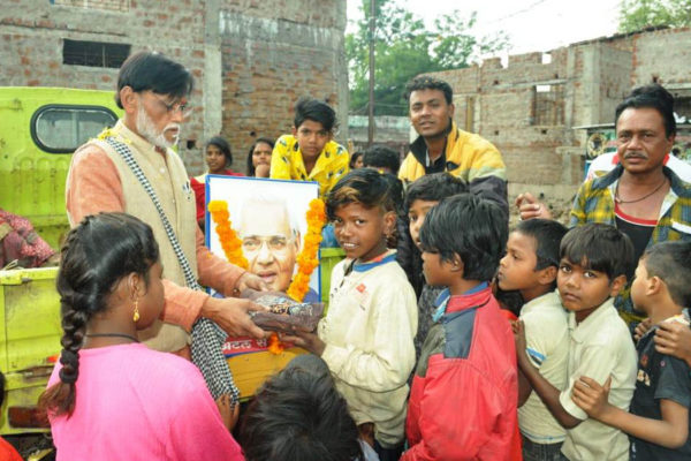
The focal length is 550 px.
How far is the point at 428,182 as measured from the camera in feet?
9.96

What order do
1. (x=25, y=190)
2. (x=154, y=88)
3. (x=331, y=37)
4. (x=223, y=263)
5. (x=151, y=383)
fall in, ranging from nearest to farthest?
(x=151, y=383) < (x=154, y=88) < (x=223, y=263) < (x=25, y=190) < (x=331, y=37)

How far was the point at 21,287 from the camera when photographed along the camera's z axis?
265 cm

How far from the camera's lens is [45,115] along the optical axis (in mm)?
4926

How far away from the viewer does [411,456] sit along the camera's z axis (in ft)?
6.71

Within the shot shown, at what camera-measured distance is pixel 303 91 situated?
40.2 feet

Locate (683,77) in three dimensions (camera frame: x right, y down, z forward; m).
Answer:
(11.87, -5.36, 19.27)

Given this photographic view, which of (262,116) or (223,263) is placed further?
(262,116)

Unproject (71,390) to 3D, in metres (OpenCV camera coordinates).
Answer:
(-0.78, 0.46, 1.57)

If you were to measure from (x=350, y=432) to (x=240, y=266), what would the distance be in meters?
1.90

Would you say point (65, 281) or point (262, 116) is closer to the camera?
point (65, 281)

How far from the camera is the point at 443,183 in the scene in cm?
302

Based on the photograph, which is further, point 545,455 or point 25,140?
point 25,140

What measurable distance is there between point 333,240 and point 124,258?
238 centimetres

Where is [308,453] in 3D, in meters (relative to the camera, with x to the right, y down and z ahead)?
(-0.10, 0.60, 1.48)

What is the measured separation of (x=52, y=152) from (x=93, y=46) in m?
5.49

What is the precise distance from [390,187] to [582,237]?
0.97 m

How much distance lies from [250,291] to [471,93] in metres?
22.0

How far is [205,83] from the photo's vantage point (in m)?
10.3

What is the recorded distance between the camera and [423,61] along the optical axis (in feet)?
145

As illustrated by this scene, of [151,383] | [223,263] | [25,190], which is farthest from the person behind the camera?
[25,190]

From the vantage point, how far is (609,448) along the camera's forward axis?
2.53 meters

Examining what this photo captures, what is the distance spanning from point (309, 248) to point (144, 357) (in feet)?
6.12
